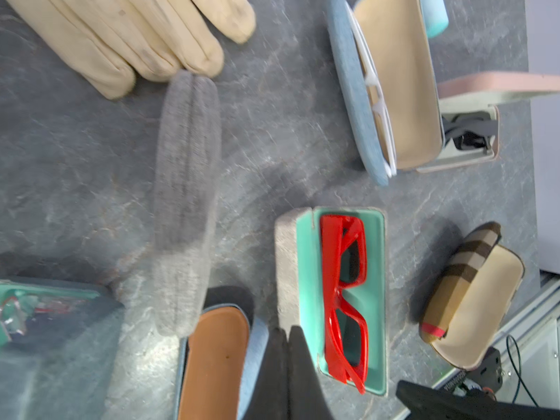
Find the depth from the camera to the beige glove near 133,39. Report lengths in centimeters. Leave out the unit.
15.7
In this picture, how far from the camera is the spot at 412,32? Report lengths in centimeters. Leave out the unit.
20.2
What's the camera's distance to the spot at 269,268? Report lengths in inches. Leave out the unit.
8.7
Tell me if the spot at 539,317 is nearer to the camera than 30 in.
yes
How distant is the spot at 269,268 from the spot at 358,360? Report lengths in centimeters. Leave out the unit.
11.0
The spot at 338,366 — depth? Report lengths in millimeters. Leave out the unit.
215
